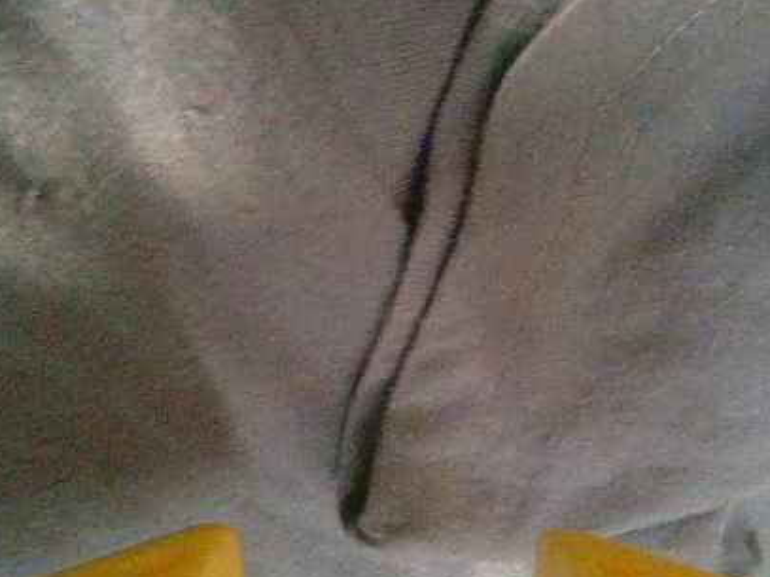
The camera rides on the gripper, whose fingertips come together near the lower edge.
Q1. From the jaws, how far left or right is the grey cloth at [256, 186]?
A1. left 0.6 in

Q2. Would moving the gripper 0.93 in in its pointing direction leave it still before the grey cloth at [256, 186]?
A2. nope

